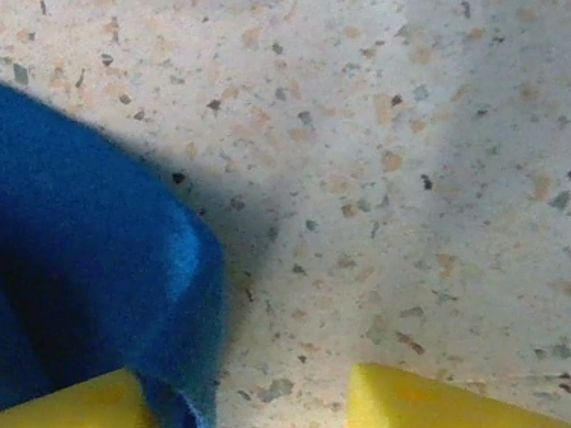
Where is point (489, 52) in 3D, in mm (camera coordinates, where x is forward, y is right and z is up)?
(80, 28, 22)

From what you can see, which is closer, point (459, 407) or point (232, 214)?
point (459, 407)

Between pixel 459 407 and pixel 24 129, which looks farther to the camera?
pixel 24 129

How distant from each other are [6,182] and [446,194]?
0.08 metres

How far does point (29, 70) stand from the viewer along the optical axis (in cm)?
10.4

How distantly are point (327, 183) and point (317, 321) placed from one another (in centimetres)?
2.4

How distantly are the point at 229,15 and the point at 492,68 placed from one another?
0.04 m

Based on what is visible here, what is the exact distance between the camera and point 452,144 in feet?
0.28

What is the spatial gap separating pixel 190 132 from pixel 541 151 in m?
0.05

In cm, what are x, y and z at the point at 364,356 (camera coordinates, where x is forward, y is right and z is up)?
(10.0, 1.3, -2.3)

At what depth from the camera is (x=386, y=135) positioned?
0.09 m

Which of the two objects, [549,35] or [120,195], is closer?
[549,35]

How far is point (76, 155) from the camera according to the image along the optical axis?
103 millimetres

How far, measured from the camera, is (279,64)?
0.294 feet

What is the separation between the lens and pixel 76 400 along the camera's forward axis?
0.08 meters

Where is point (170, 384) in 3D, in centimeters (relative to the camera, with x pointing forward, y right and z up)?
(8.3, -1.6, -2.4)

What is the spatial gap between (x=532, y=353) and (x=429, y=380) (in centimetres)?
1.7

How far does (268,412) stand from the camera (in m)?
0.11

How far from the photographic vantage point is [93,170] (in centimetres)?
10.3

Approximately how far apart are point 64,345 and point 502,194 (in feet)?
0.26

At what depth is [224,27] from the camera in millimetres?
91
